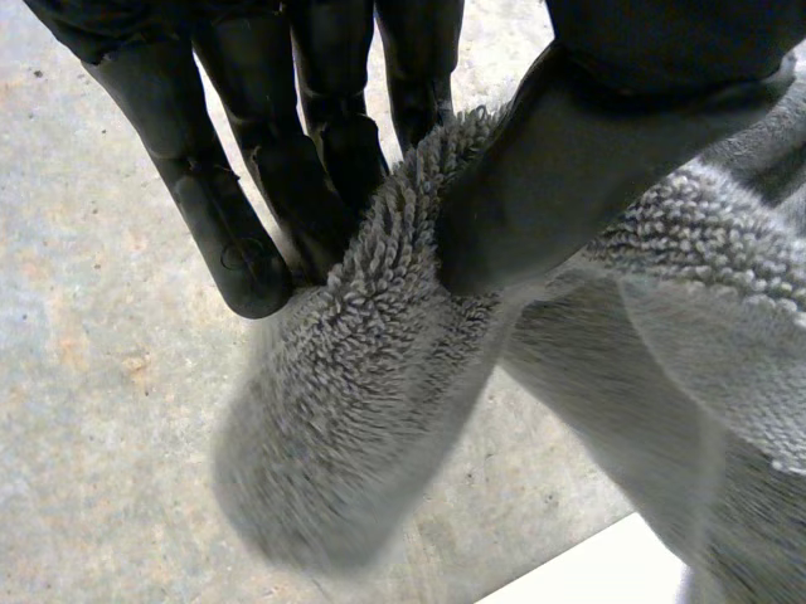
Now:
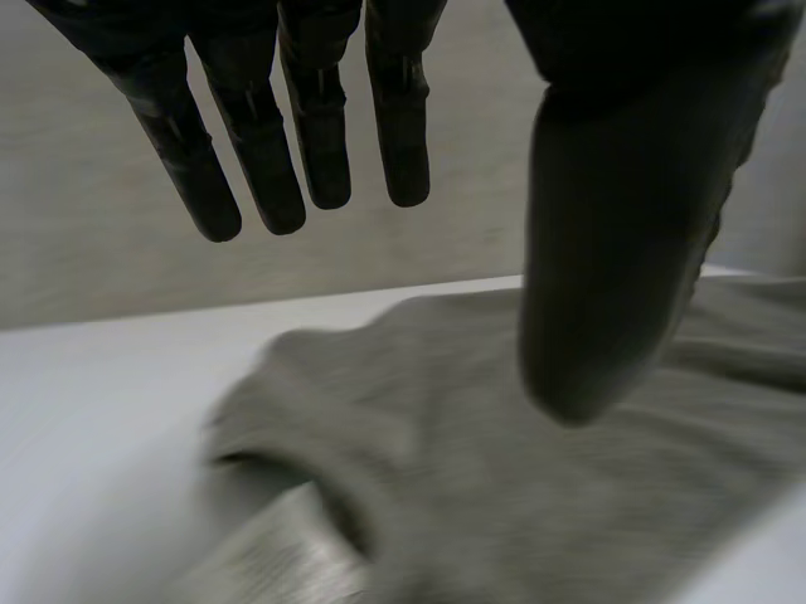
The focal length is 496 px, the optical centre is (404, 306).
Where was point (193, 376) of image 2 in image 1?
out of view
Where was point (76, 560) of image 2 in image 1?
out of view
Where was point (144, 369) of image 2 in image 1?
out of view
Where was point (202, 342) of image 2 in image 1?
out of view
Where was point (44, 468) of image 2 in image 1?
out of view
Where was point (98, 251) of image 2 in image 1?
out of view
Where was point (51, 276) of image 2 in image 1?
out of view
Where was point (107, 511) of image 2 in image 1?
out of view
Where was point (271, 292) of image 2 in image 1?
out of view
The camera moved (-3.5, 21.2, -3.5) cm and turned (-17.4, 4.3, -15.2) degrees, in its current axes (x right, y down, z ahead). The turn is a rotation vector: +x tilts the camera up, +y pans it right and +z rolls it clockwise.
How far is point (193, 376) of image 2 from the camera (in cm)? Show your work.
Same point in image 1: out of view, so can't triangulate
Estimated depth ≈ 45.8 cm
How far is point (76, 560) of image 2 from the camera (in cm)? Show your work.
Same point in image 1: out of view, so can't triangulate
Estimated depth ≈ 24.9 cm
